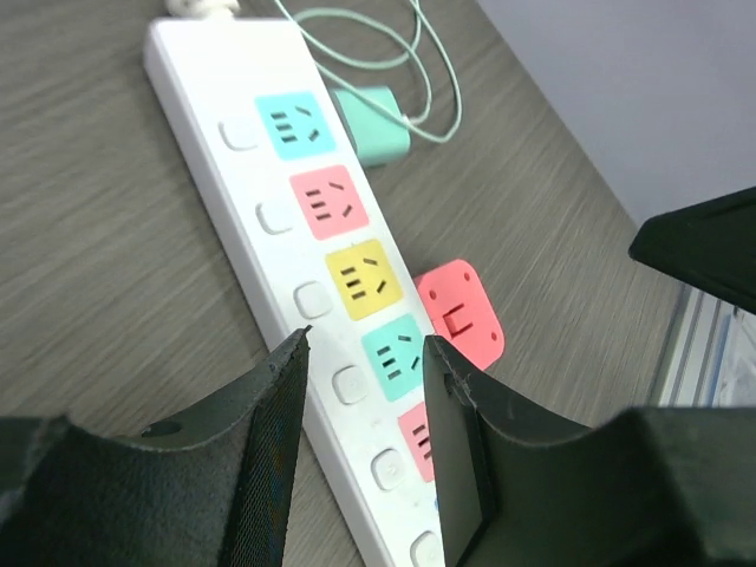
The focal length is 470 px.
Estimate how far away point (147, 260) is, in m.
0.205
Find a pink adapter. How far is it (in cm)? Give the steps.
Position in the image: (453, 294)
Edges: (440, 267), (486, 367)
Apparent size = √((486 - 440)² + (367 - 267)²) = 110 px
True size ≈ 6.4 cm
Distance = focal length · true size / apparent size = 470 · 6.4 / 110 = 27.3 cm
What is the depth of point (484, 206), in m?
0.334
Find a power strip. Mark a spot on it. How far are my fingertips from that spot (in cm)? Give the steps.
Where the fingertips would meet: pixel (368, 343), depth ≈ 14.9 cm
Power strip: pixel (277, 171), depth ≈ 21.6 cm
Ahead = object depth - fingertip depth = 21.6 - 14.9 = 6.7 cm
Right of the fingertips ≈ -4.4 cm
Down from the fingertips ≈ -7.2 cm
Distance = √(ahead² + right² + down²) = √(6.7² + (-4.4)² + (-7.2)²) = 10.8 cm
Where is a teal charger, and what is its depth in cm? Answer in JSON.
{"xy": [379, 141], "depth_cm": 25.8}
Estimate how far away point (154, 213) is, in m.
0.212
